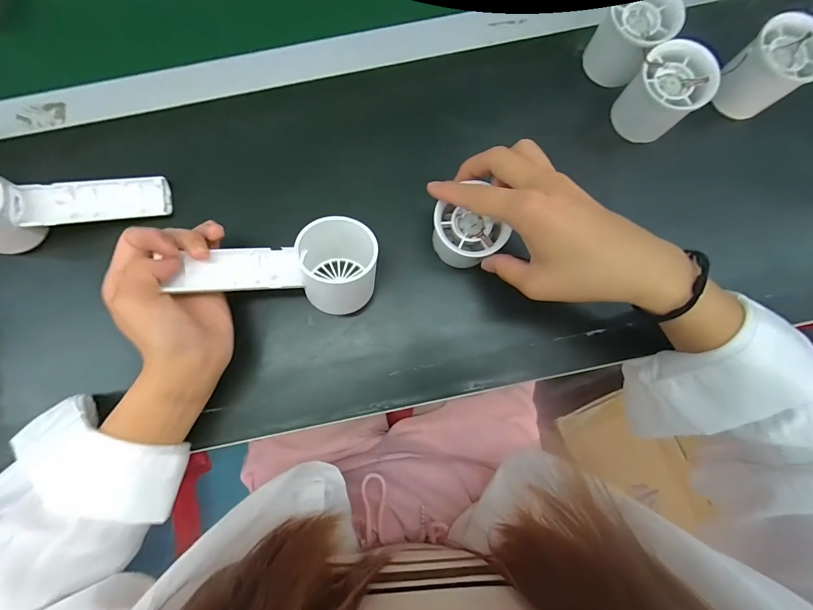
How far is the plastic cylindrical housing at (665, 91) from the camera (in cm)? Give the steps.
Edge pixels: (611, 124), (712, 52)
Real size ≈ 10.0 cm
Apparent size = √((712 - 611)² + (124 - 52)²) = 124 px
Focal length ≈ 370 px
Distance = focal length × real size / apparent size = 370 × 10.0 / 124 = 29.8 cm
